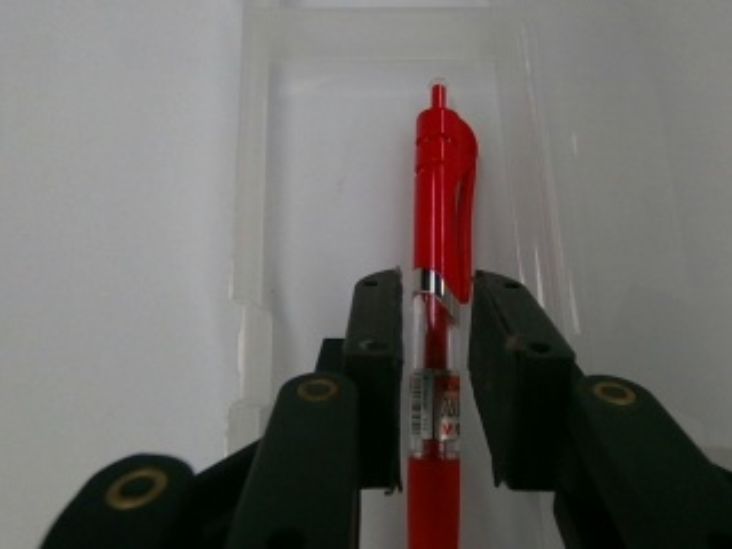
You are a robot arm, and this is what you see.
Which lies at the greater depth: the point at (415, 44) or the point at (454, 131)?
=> The point at (415, 44).
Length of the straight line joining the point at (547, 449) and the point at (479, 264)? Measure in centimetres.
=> 6.8 cm.
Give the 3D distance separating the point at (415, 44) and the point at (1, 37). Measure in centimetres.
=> 12.0 cm.
